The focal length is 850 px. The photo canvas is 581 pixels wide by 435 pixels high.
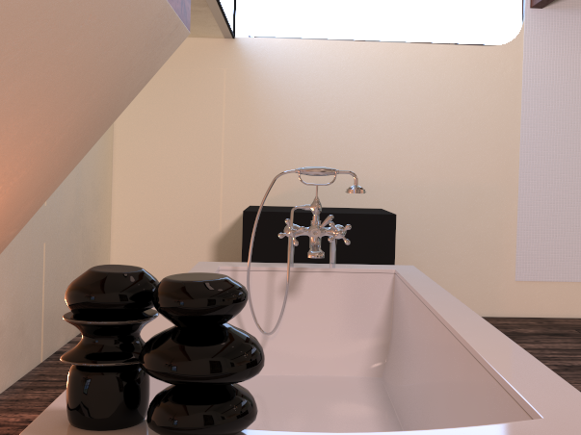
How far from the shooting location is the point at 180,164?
5937 mm

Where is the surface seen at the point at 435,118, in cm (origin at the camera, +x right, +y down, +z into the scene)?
(102, -69, 592)

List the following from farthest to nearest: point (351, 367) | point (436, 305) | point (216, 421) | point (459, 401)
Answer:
point (351, 367) > point (436, 305) > point (459, 401) > point (216, 421)

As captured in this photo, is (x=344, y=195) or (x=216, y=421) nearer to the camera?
(x=216, y=421)

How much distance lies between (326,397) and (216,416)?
1.68 metres

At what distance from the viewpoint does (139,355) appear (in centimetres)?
109

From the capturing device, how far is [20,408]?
11.8 feet

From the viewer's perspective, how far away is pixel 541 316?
6.01 metres

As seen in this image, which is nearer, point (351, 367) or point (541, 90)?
point (351, 367)

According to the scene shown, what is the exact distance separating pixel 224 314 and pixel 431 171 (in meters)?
5.01

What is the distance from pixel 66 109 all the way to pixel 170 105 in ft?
10.4

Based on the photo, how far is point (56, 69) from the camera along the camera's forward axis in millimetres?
2402

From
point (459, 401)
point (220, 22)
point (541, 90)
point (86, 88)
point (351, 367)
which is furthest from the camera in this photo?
point (541, 90)

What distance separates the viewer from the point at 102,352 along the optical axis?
112 centimetres

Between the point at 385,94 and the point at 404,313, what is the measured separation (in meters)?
3.40

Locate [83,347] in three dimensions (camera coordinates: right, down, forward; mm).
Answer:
(-266, 168, 1131)

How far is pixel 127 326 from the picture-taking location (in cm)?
112

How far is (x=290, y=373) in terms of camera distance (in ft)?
9.77

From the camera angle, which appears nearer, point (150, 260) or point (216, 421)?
point (216, 421)

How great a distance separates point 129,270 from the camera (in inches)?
45.1

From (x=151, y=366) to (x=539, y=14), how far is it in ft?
17.9

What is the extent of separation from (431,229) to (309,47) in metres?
1.53

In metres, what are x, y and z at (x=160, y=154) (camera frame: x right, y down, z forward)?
(-0.89, -0.44, 5.93)
